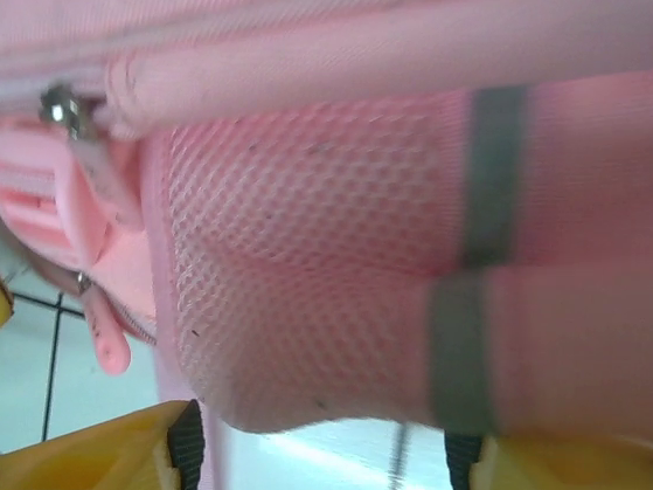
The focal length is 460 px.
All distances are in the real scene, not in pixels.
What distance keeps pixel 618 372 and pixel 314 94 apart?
0.063m

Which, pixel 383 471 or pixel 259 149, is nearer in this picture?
pixel 259 149

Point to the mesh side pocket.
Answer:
(313, 296)

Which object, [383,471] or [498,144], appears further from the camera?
[383,471]

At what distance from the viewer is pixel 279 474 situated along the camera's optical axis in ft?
0.638

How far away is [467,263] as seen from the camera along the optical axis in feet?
0.272

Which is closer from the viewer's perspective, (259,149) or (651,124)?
(651,124)

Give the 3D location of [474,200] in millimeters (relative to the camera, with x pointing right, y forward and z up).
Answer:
(26, 81, 8)

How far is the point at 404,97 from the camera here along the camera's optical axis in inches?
3.21

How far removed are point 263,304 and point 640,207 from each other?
0.068 metres

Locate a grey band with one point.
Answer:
(465, 306)

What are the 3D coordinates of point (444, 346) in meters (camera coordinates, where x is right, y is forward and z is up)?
(0.019, 0.075, -0.016)

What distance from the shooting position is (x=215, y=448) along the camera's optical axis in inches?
8.17

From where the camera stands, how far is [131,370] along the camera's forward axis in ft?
0.754

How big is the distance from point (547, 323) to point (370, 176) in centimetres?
3.9

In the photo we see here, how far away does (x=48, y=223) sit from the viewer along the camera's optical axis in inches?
4.67

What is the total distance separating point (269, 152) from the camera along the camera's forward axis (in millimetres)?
93

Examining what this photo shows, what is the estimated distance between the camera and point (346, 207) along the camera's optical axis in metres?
0.088

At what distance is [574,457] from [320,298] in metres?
0.048
